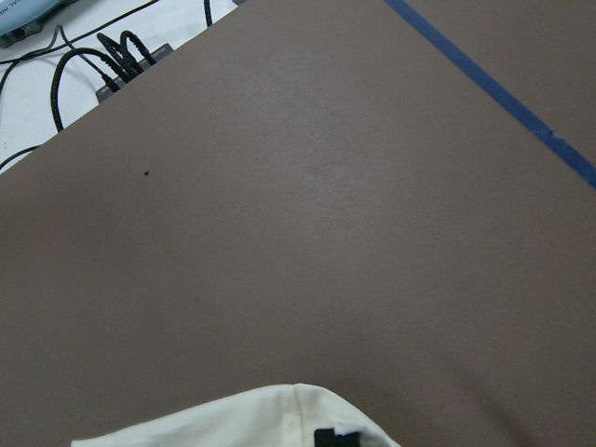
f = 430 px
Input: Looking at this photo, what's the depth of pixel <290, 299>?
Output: I'd say 25 centimetres.
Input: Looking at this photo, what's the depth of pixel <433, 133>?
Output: I'd say 27 centimetres.
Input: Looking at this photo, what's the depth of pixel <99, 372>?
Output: I'd say 26 centimetres.
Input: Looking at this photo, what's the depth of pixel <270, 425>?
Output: I'd say 23 centimetres.
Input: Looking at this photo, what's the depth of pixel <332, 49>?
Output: I'd say 31 centimetres.
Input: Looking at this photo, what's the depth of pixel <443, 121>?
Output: I'd say 27 centimetres.
